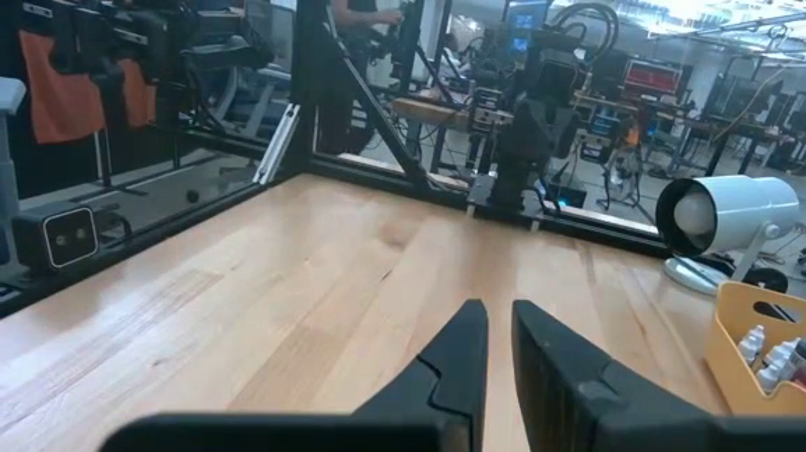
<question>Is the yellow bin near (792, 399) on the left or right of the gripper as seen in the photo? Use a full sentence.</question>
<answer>With the gripper as reference, the yellow bin near (792, 399) sits to the right.</answer>
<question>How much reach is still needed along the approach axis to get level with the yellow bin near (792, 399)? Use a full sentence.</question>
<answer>To be level with the yellow bin near (792, 399), the gripper must still advance 0.154 m.</answer>
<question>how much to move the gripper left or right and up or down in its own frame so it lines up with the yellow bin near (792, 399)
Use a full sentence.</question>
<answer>The sideways and vertical offset from the gripper's axis to the yellow bin near (792, 399) is 0.225 m right and 0.149 m down.</answer>
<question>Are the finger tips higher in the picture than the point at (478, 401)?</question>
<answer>Yes.</answer>
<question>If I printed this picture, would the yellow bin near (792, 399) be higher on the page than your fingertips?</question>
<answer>No.</answer>
